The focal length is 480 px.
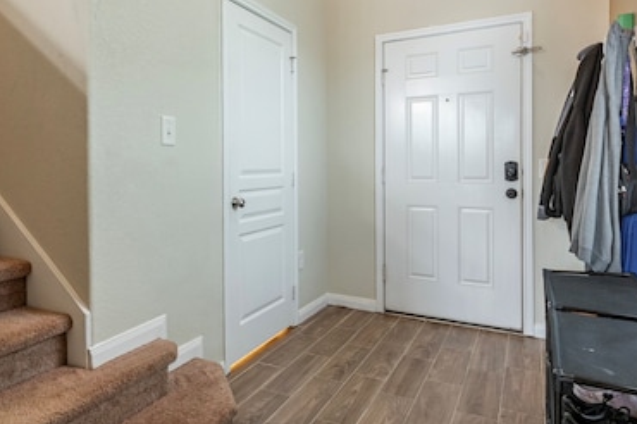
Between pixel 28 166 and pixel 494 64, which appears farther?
pixel 494 64

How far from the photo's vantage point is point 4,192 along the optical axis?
194 centimetres

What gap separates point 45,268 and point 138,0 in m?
1.18

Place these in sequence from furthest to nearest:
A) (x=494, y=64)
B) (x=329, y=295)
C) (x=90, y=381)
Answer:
(x=329, y=295) → (x=494, y=64) → (x=90, y=381)

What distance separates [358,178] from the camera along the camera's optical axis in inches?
146

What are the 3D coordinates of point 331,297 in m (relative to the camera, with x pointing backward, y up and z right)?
(-3.85, -0.65, 0.08)

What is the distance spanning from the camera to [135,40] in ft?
6.24

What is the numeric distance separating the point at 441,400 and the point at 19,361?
1862 millimetres

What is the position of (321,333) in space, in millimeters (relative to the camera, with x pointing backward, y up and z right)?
(-3281, -790, -5)

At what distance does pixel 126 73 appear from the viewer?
73.6 inches

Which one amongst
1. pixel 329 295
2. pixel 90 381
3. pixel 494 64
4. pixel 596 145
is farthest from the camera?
pixel 329 295

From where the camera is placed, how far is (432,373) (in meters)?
2.75

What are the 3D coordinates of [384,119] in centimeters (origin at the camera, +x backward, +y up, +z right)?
(-357, 69, 47)

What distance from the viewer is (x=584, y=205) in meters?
2.26

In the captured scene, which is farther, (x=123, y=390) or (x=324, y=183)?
(x=324, y=183)

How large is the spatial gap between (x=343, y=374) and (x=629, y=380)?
1.59 metres

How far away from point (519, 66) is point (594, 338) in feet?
6.98

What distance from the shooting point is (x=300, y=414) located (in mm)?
2284

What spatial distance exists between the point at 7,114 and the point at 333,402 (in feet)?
6.49

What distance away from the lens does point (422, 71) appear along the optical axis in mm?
3427

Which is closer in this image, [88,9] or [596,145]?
[88,9]

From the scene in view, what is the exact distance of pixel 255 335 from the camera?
292 centimetres

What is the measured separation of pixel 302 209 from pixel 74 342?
1920 millimetres
